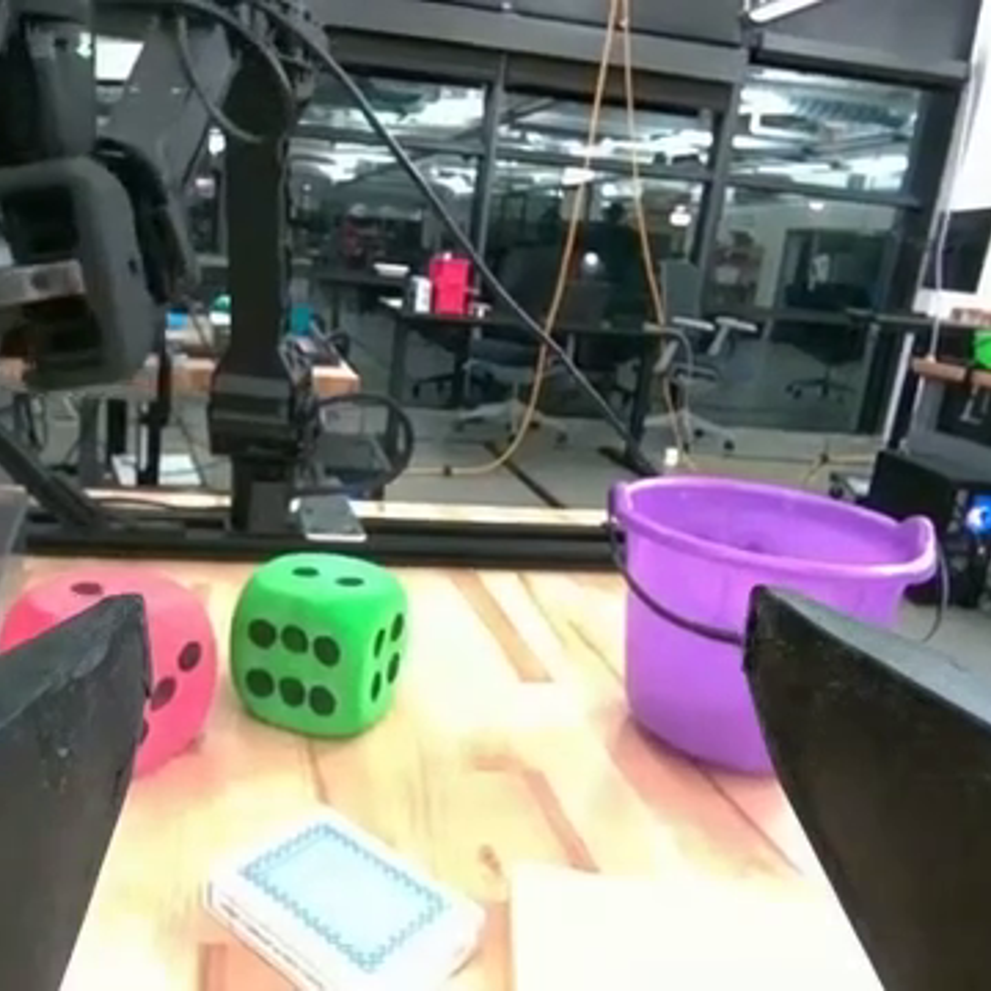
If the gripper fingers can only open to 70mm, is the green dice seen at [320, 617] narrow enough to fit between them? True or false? False
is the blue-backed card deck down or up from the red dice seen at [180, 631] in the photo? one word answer Down
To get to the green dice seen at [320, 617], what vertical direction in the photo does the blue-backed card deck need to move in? Up
